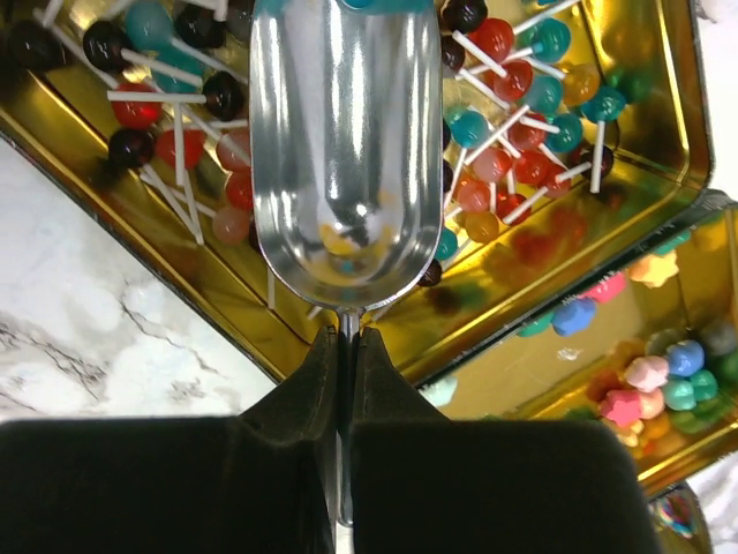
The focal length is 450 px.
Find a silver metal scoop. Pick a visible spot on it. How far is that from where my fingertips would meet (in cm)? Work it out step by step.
Where the fingertips would meet: at (353, 339), depth ≈ 14.9 cm
Silver metal scoop: at (347, 77), depth ≈ 11.5 cm
Ahead = object depth - fingertip depth = 11.5 - 14.9 = -3.4 cm
Right of the fingertips ≈ 0.0 cm
Down from the fingertips ≈ -7.1 cm
Distance = √(ahead² + right² + down²) = √((-3.4)² + 0.0² + (-7.1)²) = 7.9 cm
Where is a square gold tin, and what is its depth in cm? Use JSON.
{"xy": [58, 118], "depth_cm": 13.5}
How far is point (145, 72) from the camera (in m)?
0.141
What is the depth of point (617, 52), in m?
0.167
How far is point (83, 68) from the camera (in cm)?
14.0
